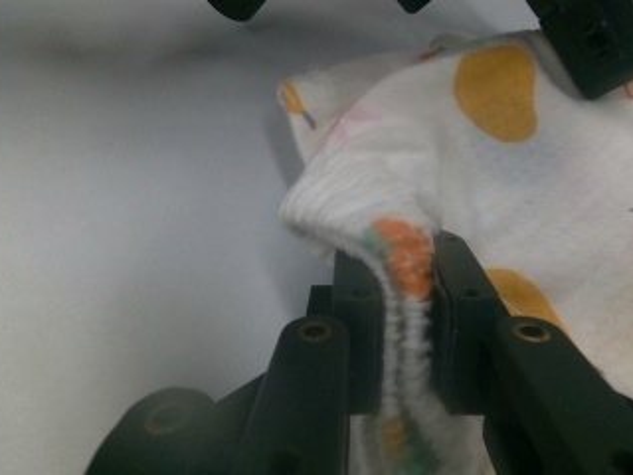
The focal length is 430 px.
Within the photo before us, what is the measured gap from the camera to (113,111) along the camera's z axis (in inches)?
6.29

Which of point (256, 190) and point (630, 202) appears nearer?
point (630, 202)

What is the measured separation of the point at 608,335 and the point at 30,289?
15.3 cm

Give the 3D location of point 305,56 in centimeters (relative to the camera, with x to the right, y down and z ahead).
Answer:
(-0.4, -7.1, 16.8)

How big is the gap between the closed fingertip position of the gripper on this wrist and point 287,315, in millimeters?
33

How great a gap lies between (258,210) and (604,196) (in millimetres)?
100

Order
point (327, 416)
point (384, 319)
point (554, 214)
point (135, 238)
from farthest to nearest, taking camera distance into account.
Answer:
1. point (135, 238)
2. point (554, 214)
3. point (384, 319)
4. point (327, 416)

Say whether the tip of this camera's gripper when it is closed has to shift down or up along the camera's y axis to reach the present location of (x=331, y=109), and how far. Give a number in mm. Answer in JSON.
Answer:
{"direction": "up", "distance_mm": 45}

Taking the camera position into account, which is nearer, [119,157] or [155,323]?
[155,323]

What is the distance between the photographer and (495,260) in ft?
0.33

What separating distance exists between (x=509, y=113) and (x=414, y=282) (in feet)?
0.23

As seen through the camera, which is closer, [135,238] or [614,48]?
[614,48]

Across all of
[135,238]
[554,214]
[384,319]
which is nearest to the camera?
[384,319]

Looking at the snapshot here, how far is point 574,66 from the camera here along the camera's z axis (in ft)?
0.39

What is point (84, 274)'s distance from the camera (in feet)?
0.43

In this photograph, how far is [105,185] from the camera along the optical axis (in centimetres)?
14.6

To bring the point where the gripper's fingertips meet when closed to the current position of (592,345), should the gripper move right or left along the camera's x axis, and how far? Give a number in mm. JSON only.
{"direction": "right", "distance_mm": 42}

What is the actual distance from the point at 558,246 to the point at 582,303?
0.050 ft

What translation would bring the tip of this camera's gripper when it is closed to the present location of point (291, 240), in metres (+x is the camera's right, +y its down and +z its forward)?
(-0.027, -0.005, 0.021)

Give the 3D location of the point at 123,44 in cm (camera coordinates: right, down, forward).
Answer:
(-7.5, -7.6, 17.5)

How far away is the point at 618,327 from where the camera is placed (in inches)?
3.57

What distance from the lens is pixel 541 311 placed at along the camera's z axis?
9.4cm

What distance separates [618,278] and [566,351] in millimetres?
49

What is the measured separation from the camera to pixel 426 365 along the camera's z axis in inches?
3.15

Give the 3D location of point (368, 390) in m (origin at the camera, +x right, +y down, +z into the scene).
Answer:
(0.009, 0.027, 0.076)

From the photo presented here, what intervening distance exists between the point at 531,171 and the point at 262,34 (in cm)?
11.9

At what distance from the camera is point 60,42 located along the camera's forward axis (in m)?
0.18
